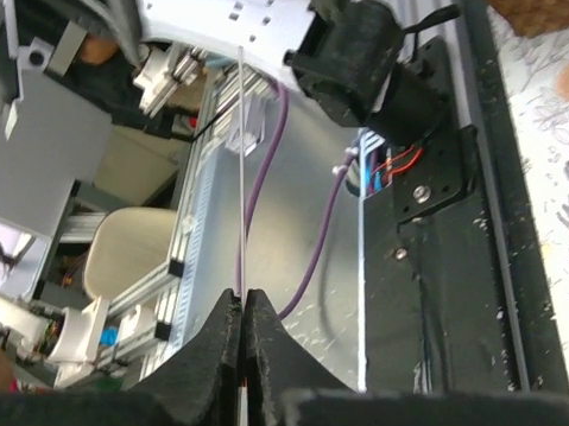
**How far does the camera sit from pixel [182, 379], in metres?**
0.078

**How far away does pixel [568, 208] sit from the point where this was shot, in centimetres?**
35.1

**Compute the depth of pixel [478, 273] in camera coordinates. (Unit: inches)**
15.0

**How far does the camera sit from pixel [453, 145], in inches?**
17.6

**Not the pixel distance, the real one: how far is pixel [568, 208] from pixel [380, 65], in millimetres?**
169

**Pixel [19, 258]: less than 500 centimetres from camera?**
yes

